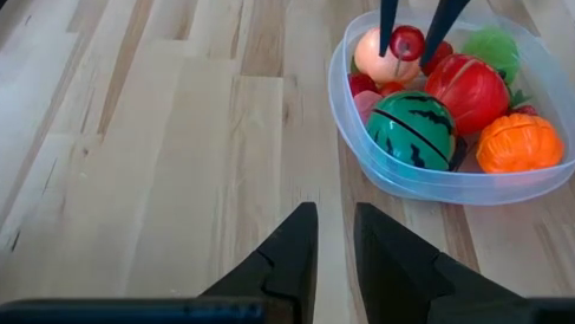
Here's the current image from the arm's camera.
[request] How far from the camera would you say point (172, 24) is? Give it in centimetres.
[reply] 37.1
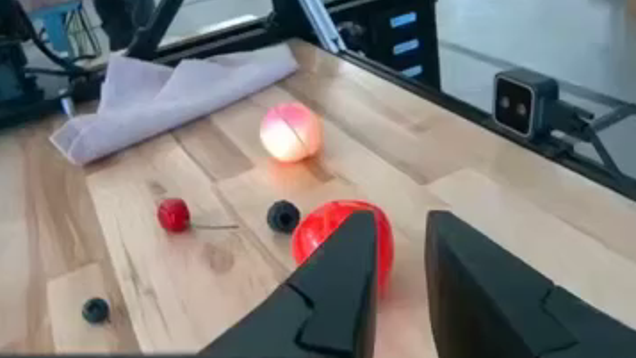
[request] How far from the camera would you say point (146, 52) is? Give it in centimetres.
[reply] 74.1
